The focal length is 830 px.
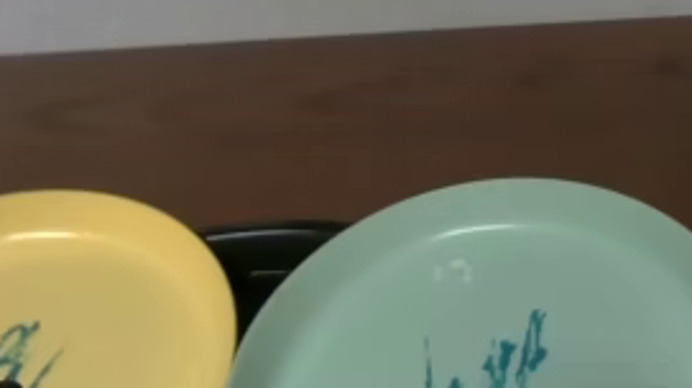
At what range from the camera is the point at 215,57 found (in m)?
0.613

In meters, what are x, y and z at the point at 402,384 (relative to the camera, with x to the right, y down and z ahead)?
(0.021, 0.067, 0.298)

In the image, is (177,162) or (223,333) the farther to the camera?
(177,162)

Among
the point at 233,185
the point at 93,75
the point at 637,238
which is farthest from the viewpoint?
the point at 93,75

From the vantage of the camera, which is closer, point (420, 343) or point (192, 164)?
point (420, 343)

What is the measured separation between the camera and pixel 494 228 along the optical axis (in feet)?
1.101

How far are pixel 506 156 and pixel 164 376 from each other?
22.2cm

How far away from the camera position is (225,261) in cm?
38.3

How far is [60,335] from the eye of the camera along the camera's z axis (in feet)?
1.129

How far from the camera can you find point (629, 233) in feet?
1.002

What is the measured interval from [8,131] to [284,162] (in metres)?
0.197

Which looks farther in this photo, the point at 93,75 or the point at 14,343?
the point at 93,75

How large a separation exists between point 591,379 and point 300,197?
0.679 ft

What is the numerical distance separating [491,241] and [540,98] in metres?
0.198

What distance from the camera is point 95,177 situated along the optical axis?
1.611ft

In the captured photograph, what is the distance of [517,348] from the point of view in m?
0.296

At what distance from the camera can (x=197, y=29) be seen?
62.3cm

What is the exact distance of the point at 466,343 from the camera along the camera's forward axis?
30.4 centimetres

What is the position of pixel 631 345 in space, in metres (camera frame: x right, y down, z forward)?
(0.099, 0.053, 0.282)

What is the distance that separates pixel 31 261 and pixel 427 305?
175 mm

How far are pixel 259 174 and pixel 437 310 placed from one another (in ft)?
0.598

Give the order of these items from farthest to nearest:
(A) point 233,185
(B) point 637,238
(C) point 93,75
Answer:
1. (C) point 93,75
2. (A) point 233,185
3. (B) point 637,238

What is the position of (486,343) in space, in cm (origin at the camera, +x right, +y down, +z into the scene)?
(5.1, 5.4, 30.1)
